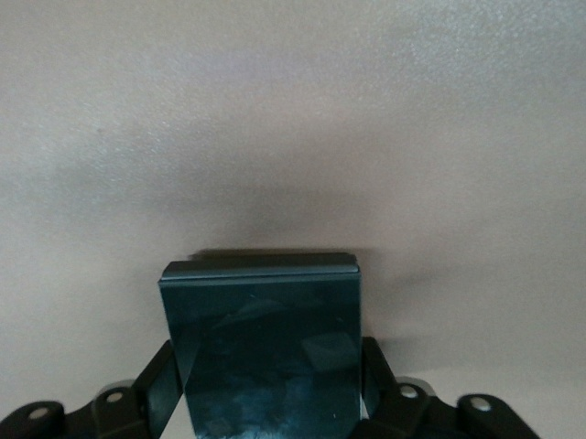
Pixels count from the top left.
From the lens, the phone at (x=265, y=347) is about thirteen centimetres away.
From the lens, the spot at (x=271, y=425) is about fourteen centimetres away.
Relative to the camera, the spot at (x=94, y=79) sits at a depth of twelve centimetres.
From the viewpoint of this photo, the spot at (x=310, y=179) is twelve centimetres away.
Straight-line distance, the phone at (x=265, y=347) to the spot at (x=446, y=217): eight centimetres.
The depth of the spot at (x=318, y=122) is twelve centimetres.
